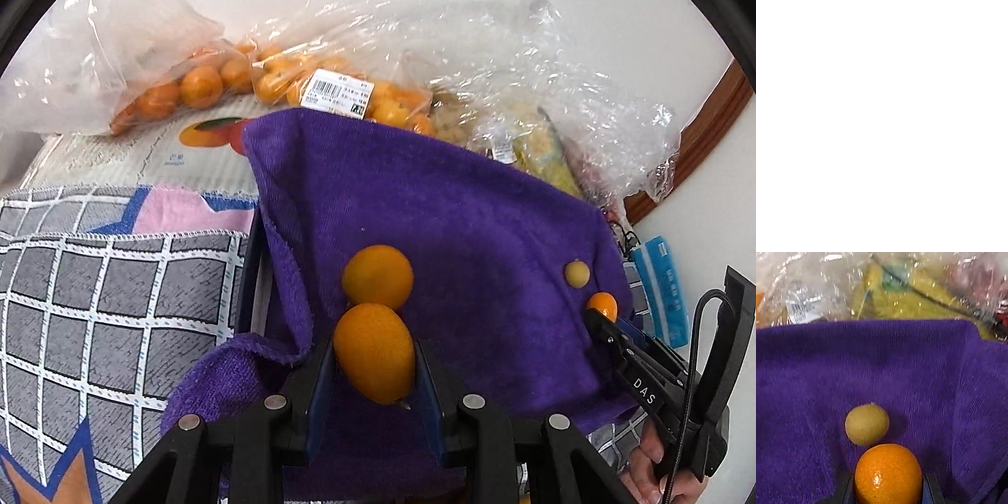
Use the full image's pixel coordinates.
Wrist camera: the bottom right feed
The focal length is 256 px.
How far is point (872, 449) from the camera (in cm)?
11.9
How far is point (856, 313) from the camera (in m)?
0.204
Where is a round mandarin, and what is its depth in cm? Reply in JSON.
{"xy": [888, 481], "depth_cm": 10.5}
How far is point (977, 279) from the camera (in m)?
0.171
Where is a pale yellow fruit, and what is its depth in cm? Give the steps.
Location: (867, 424)
Endpoints: (850, 441), (882, 408)
Span in the image = √((882 - 850)² + (441 - 408)²) = 46 px
Physical span ≈ 2.6 cm
Depth = focal length × physical span / span in the image = 256 × 2.6 / 46 = 14.5 cm
